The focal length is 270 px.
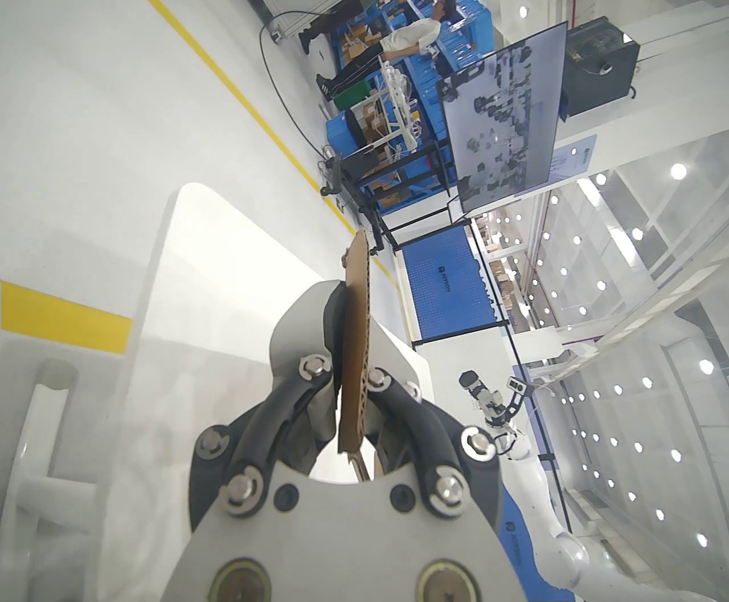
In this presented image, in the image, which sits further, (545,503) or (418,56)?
(418,56)

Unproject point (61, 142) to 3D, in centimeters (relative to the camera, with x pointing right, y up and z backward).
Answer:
(-76.1, 43.4, -64.8)

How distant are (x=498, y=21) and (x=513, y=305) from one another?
5166mm

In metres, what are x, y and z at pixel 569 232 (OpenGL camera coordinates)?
(4.205, 1.403, -4.996)

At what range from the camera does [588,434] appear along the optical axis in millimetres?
5579

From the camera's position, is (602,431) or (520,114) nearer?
(520,114)

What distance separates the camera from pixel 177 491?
0.164 m

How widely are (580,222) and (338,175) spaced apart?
4.892 meters

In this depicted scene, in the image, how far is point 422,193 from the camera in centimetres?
321.9

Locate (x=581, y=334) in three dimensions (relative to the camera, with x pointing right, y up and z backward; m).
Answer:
(4.384, -0.529, -4.924)

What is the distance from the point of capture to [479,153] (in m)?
2.131

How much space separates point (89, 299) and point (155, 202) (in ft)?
1.322

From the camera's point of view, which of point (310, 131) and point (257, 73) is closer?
point (257, 73)

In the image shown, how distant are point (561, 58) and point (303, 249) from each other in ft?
6.377

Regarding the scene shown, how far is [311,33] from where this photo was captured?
2930mm

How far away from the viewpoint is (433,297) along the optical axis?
3640 millimetres

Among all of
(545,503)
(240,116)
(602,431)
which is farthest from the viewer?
(602,431)

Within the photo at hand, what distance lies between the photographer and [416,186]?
9.993ft

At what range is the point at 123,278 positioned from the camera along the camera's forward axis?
2.392ft

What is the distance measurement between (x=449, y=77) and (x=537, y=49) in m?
0.522

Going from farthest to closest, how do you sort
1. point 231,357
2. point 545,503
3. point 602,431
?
1. point 602,431
2. point 545,503
3. point 231,357

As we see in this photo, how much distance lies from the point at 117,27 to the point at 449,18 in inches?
158.94

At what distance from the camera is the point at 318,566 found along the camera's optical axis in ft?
0.153
